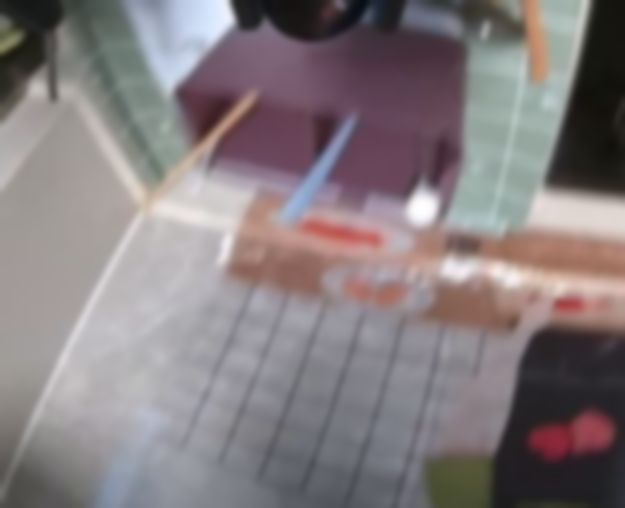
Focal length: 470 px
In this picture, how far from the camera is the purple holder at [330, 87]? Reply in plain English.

Close to 0.265m.

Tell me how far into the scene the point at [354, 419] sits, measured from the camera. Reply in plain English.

That's 0.417m.

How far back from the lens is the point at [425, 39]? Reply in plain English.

That's 0.289m.

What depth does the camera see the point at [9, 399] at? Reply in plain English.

The depth is 0.416m.

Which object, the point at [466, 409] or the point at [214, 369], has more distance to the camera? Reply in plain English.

The point at [214, 369], I'd say.

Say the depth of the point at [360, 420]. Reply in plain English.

I'd say 0.416m.

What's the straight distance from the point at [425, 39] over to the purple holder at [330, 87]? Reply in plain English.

My estimate is 0.086m.

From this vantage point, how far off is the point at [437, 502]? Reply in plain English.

Around 0.363m.

